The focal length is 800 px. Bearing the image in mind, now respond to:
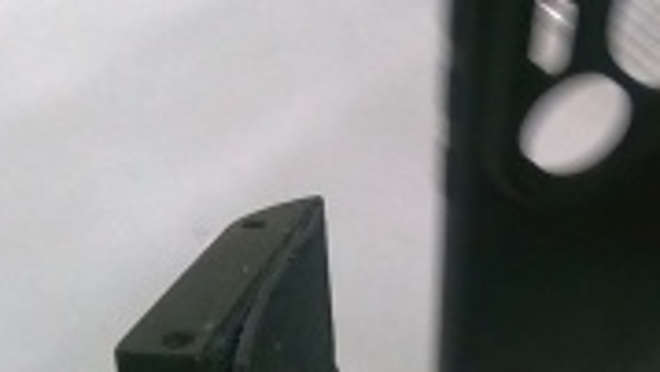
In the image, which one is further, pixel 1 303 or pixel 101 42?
pixel 101 42

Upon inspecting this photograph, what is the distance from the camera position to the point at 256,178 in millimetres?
260

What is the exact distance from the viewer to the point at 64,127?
0.26m

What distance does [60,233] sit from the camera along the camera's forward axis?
239 millimetres

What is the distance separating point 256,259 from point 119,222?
0.16m

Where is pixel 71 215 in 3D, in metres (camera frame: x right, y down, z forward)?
(-0.070, 0.009, 0.243)

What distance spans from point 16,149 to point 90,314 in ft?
0.18

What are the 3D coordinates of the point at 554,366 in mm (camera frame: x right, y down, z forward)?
(48, 39, 166)

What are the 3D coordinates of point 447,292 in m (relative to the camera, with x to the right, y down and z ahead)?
(0.021, 0.019, 0.143)

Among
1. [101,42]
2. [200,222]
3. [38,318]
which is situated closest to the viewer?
[38,318]

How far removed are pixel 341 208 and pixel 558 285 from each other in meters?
0.12

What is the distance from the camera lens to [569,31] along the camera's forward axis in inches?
4.14

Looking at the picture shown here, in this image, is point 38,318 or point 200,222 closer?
point 38,318

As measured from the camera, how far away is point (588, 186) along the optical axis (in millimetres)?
130

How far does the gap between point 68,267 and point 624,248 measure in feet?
0.50

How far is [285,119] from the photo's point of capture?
0.28m

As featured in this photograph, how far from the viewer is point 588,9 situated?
0.339 ft

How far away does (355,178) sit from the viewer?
26.7cm

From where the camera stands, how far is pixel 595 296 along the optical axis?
153mm

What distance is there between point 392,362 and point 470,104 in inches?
5.35

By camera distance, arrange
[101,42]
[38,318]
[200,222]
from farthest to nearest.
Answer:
[101,42] > [200,222] > [38,318]

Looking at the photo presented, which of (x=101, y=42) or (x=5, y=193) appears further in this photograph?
(x=101, y=42)

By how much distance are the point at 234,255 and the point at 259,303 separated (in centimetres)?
1.1
